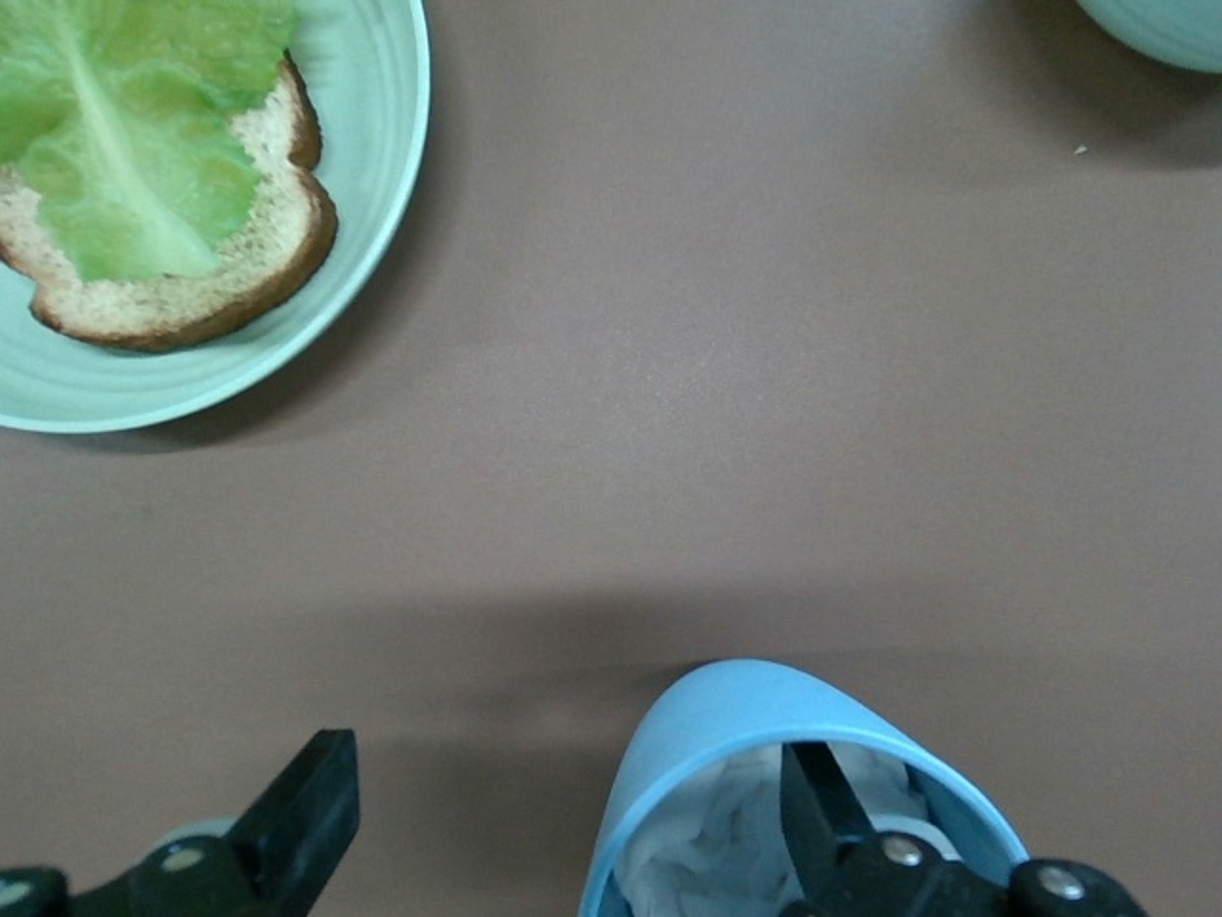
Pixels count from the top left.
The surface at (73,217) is 4.2 centimetres above the work surface.
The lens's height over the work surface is 22.8 centimetres.
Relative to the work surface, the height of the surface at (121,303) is 1.9 centimetres.
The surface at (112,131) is 4.2 centimetres above the work surface.
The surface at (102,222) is 4.8 centimetres above the work surface.
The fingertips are 6.2 centimetres off the work surface.
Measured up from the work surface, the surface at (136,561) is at 0.0 centimetres.
